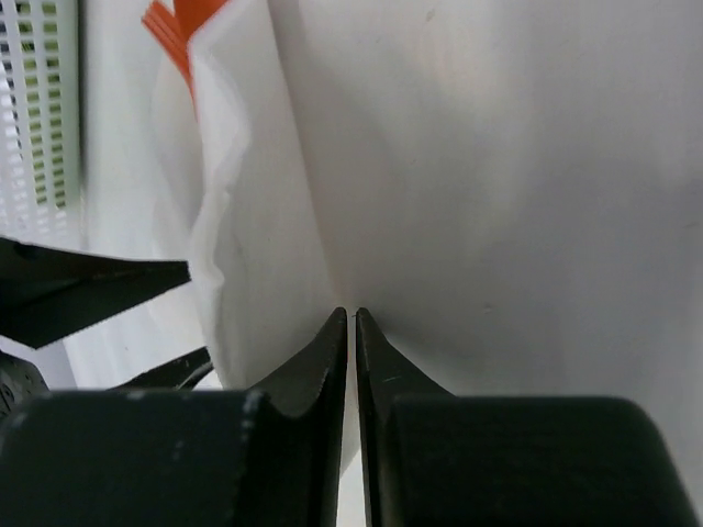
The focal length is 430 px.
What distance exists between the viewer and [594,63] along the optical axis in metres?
0.085

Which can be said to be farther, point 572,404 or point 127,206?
point 127,206

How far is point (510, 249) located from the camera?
0.108 m

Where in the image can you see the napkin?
(243, 253)

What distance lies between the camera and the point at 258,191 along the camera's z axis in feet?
0.479

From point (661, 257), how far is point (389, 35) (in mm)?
88

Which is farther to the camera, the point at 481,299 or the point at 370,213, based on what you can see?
the point at 370,213

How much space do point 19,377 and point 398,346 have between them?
135 mm

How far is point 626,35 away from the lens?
3.15 inches

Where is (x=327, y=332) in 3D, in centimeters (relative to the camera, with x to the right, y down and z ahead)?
(-0.8, 1.9, 12.0)

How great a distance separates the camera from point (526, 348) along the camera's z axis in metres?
0.112

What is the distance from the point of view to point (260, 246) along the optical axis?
149 mm

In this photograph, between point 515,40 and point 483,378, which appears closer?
point 515,40

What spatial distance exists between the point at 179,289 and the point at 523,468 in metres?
0.247

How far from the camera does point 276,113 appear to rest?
0.145 metres

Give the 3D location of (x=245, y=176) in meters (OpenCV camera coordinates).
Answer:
(-0.037, -0.030, 0.143)

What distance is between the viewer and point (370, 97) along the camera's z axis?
12.8 cm

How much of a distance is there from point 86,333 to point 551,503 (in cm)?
55.3
